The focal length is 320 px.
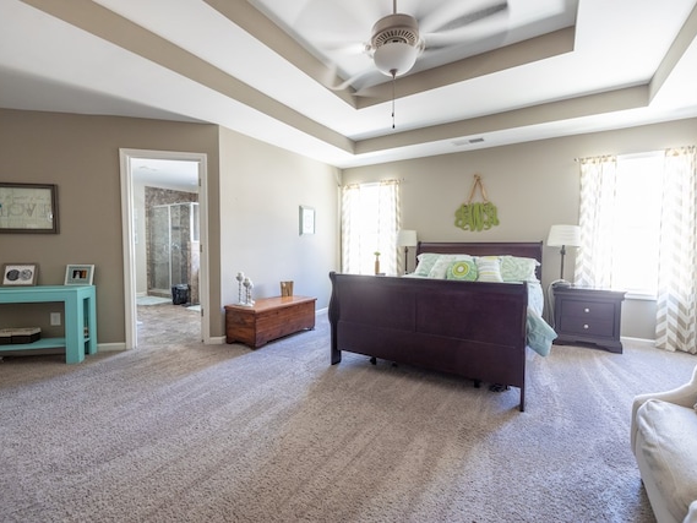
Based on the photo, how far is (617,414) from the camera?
2.30m

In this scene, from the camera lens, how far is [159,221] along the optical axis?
287 inches

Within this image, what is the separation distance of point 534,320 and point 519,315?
37cm

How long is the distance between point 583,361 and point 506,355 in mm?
1560

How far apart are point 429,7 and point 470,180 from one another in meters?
2.71

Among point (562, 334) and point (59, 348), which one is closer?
point (59, 348)

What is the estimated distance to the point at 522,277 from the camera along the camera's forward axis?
3.98 m

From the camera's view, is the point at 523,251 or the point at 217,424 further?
the point at 523,251

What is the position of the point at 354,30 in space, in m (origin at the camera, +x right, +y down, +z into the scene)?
(0.05, -1.95, 2.72)

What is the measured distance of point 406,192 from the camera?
5.35 meters

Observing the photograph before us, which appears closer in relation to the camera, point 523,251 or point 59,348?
point 59,348

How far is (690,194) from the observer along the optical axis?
3.56 m

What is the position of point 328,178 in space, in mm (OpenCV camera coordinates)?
(-341, -1469, 5690)

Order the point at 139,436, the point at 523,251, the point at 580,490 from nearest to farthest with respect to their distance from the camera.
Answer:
the point at 580,490
the point at 139,436
the point at 523,251

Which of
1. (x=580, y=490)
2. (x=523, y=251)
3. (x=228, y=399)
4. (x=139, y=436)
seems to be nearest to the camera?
(x=580, y=490)

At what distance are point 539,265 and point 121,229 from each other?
16.8 ft

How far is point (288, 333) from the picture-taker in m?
4.20

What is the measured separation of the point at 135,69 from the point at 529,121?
3994 mm

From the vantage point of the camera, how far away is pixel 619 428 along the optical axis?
2.13 m

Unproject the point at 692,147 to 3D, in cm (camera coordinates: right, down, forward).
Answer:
(377, -125, 355)

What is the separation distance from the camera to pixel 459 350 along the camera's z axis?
263cm

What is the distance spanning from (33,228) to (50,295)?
819 millimetres

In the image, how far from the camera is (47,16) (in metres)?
1.98
